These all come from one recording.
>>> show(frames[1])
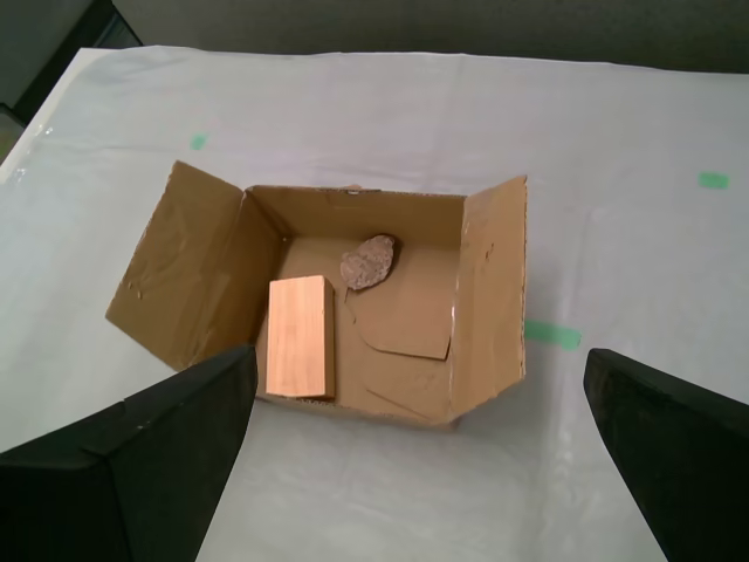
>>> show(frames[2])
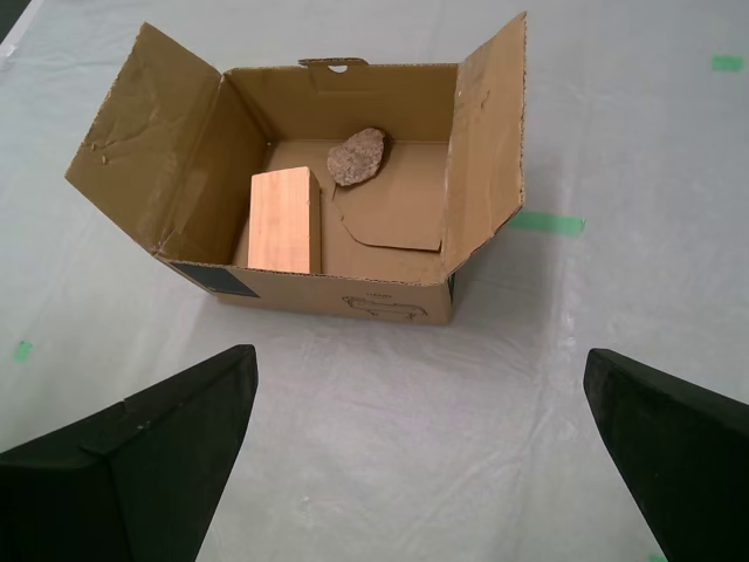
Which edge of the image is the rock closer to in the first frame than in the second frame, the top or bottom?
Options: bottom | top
bottom
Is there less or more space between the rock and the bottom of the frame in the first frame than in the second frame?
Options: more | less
less
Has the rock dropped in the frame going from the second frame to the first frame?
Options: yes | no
yes
